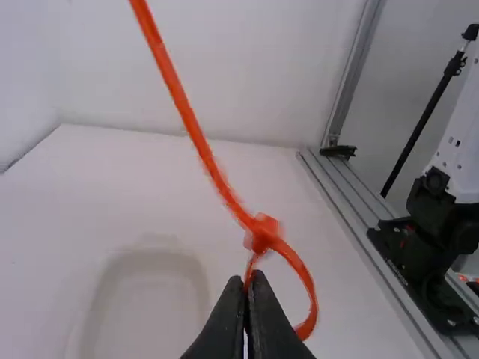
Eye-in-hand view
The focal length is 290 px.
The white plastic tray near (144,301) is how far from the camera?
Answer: 369 mm
